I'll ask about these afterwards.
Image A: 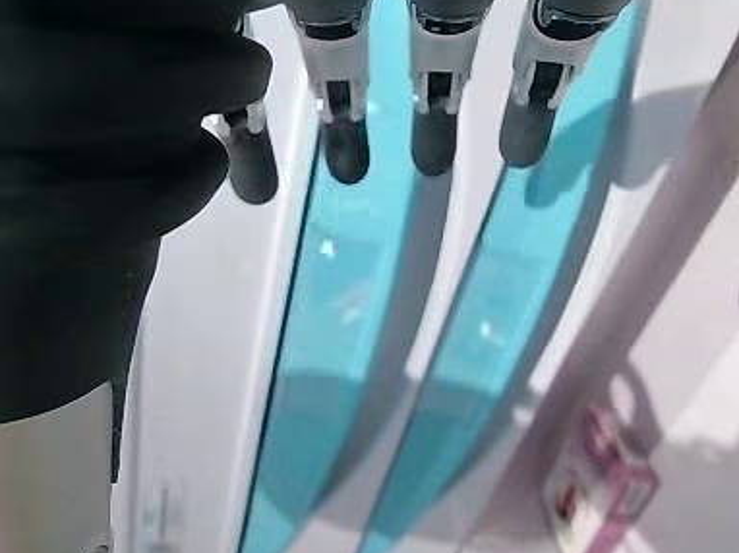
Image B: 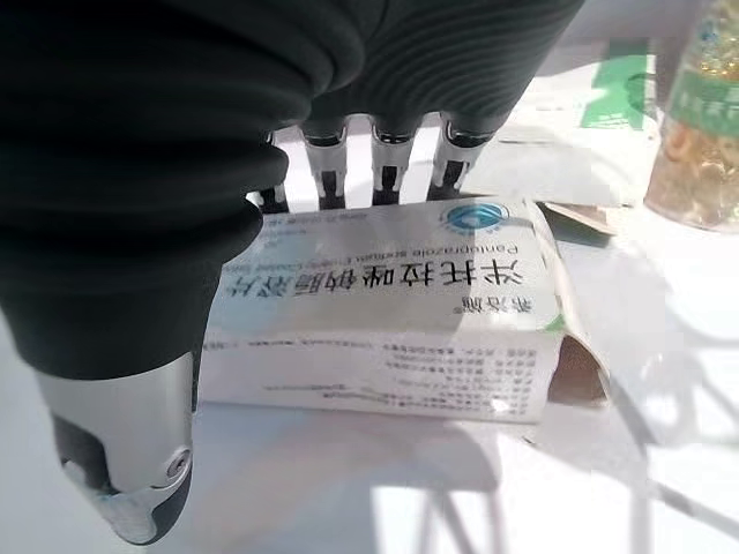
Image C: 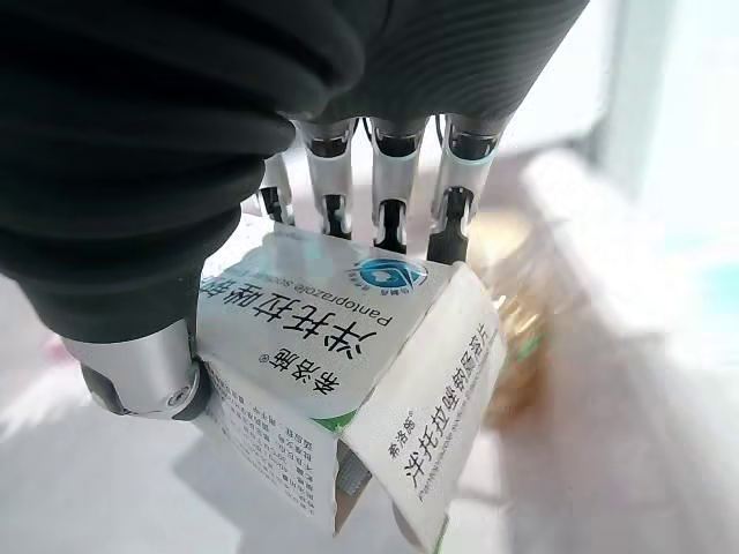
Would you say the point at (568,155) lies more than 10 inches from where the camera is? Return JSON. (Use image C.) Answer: {"value": false}
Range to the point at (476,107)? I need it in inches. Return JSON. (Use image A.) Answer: {"value_in": 8.5}
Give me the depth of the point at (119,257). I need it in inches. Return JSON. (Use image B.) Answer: {"value_in": 1.5}
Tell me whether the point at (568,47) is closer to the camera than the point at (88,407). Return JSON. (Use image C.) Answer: {"value": true}
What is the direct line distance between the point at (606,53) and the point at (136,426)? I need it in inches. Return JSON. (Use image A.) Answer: {"value_in": 12.1}
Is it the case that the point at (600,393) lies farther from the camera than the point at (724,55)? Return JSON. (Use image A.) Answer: {"value": true}
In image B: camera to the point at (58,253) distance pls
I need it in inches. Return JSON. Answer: {"value_in": 1.4}
